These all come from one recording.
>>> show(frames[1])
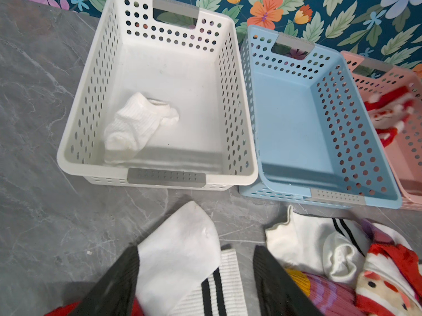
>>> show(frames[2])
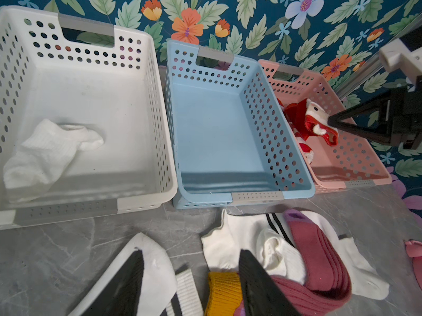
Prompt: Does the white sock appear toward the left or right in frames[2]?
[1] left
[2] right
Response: 1

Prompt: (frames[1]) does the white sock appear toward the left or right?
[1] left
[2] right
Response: 1

